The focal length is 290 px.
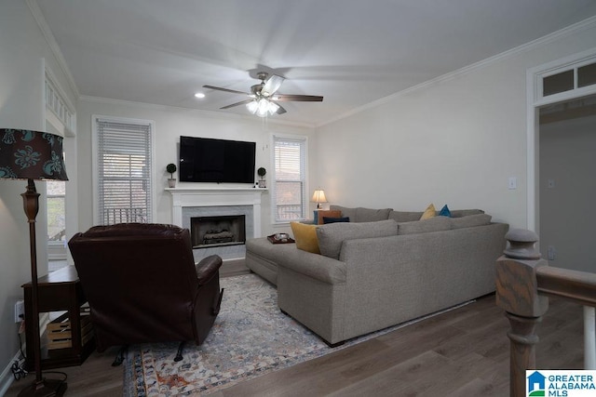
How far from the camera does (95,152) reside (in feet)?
15.2

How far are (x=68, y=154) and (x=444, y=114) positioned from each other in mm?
5406

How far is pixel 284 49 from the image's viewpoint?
321cm

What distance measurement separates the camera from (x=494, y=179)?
348cm

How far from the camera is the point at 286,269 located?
2.74m

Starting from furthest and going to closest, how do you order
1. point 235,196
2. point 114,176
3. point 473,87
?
point 235,196 > point 114,176 > point 473,87

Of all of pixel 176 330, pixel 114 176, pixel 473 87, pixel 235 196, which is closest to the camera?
pixel 176 330

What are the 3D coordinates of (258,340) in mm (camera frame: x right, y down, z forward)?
(-326, 1175, 2367)

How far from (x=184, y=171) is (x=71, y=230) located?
1895 millimetres

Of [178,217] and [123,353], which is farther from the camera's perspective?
[178,217]

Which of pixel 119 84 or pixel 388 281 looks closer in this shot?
pixel 388 281

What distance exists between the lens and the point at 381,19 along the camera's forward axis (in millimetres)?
2703

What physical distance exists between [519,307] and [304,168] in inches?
233

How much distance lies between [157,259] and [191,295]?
366 mm

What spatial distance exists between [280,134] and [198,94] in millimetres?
2072

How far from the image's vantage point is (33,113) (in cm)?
238

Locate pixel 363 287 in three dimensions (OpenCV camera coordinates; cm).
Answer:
(52, 71, 228)

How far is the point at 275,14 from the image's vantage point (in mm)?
2605

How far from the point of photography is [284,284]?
278cm

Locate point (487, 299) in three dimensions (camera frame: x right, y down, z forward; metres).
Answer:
(2.08, 1.12, 3.16)

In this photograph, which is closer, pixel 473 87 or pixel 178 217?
pixel 473 87

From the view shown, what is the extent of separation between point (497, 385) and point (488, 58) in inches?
138

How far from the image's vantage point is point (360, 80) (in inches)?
163
